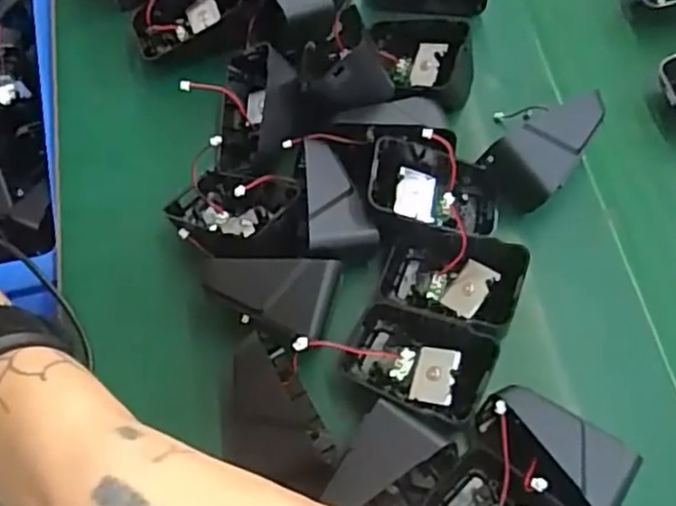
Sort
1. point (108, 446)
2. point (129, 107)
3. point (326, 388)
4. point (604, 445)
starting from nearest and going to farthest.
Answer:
point (108, 446), point (604, 445), point (326, 388), point (129, 107)

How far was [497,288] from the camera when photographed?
323 mm

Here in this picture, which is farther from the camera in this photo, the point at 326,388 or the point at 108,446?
the point at 326,388

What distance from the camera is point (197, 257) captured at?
382 millimetres

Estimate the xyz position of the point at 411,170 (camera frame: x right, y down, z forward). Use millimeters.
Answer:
(40, -45, 374)

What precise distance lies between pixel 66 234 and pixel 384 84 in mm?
195

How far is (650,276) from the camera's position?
0.373 m

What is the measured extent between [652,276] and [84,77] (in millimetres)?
356

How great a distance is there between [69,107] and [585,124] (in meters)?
0.303

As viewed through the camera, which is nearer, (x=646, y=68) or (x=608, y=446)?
(x=608, y=446)

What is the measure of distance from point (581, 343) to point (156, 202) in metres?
0.243

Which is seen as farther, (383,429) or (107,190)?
(107,190)

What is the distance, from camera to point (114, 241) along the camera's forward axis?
15.19 inches

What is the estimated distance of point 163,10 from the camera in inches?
16.63

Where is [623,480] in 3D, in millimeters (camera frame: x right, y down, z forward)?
(118, 94, 286)

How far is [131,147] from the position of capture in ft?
1.328

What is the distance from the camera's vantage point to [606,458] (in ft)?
0.951

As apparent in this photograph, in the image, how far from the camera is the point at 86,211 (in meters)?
0.389

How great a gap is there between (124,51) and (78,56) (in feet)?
0.103

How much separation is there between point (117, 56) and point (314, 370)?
0.240 metres

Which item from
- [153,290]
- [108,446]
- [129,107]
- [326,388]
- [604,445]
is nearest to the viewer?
[108,446]

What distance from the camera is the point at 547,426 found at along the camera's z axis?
0.955 ft

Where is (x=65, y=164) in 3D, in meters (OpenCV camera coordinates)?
(-0.158, -0.051, 0.400)
